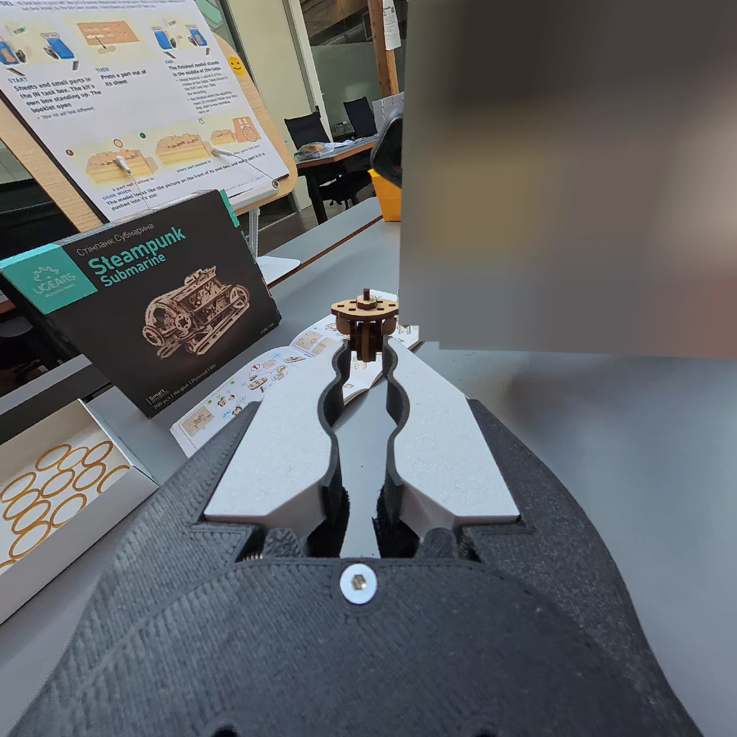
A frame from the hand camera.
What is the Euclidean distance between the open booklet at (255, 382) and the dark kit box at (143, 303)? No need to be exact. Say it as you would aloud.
One hundred twenty-eight millimetres

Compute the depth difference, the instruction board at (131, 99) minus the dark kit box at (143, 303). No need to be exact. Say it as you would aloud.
Ninety-six millimetres

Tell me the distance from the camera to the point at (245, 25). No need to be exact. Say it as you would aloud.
Three thousand seven hundred forty millimetres

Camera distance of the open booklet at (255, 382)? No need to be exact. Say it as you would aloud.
Three hundred twenty-two millimetres

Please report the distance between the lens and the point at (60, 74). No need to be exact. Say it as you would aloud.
Three hundred fifty-two millimetres

